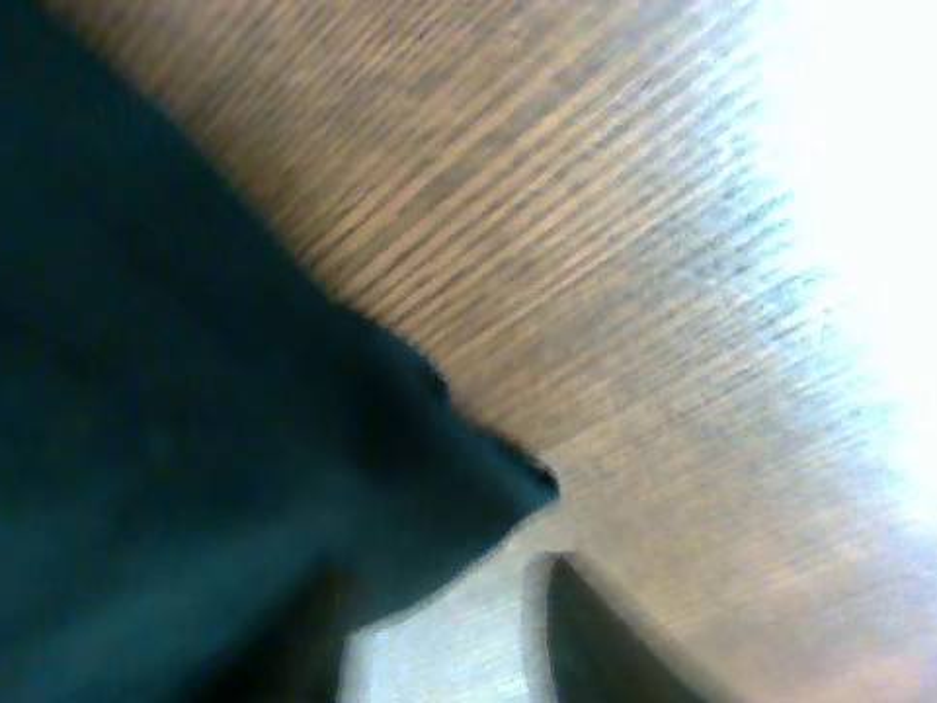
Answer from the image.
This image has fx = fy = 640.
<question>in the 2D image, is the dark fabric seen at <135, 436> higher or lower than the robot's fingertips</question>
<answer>higher</answer>
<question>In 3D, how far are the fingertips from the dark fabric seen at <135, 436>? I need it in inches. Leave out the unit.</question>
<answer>2.3</answer>
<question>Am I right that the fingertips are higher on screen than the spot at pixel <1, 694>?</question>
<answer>yes</answer>
